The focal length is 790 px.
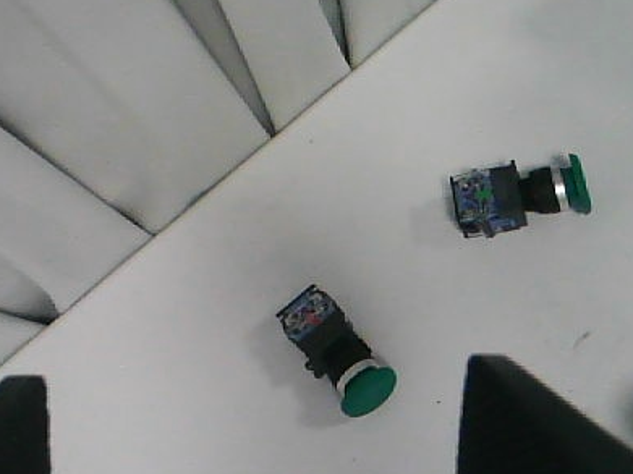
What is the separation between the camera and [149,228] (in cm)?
58.6

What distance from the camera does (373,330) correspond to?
1.684 feet

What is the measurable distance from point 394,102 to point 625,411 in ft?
0.822

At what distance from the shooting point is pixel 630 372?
0.459 metres

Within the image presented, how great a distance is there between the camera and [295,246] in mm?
552

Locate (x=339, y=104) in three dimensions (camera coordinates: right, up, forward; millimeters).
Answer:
(17, 98, 584)

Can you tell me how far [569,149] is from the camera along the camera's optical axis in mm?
518

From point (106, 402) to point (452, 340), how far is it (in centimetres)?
23.9

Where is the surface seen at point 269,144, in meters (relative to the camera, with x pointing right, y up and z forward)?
(-0.035, 0.069, 0.589)

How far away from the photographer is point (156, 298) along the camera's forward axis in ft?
1.868

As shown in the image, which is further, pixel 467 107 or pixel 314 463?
pixel 467 107

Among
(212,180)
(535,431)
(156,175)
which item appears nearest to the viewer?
(535,431)

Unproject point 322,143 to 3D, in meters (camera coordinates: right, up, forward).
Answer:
(0.005, 0.069, 0.576)

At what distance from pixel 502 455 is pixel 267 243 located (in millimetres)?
462

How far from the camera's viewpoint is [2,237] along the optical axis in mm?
452

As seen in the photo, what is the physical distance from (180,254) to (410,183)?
0.174m

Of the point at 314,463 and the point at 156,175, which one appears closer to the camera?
the point at 314,463

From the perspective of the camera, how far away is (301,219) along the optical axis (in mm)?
558

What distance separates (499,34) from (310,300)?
23.6 centimetres

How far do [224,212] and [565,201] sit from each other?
23.7cm

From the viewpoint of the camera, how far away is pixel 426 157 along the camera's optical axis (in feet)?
1.794

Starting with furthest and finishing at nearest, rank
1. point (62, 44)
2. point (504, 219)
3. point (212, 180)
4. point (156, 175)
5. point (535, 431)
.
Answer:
point (212, 180) > point (156, 175) > point (504, 219) > point (62, 44) > point (535, 431)

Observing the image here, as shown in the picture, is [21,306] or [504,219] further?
[21,306]
